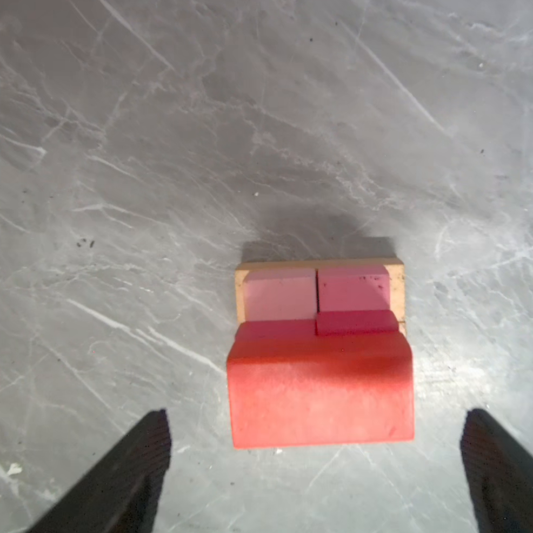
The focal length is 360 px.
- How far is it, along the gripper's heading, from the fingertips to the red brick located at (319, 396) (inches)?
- Approximately 0.8 in.
